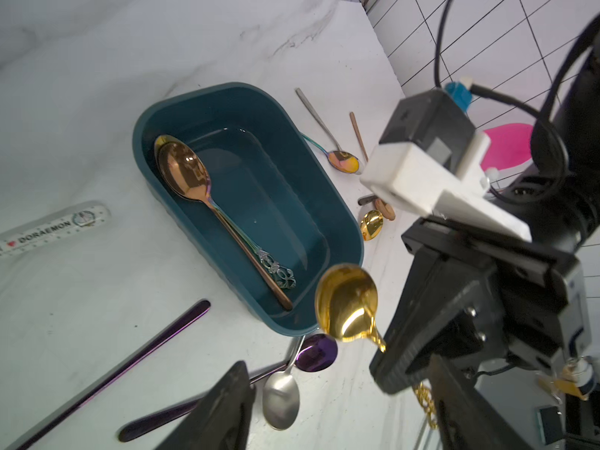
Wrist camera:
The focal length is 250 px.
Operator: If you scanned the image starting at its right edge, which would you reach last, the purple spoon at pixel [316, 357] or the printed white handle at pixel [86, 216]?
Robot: the printed white handle
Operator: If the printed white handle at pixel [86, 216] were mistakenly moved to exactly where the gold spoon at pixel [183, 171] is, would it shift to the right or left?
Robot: right
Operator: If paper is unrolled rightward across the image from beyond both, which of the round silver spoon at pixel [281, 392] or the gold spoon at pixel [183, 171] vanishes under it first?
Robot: the gold spoon
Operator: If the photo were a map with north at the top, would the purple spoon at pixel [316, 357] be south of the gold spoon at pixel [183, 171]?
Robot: yes
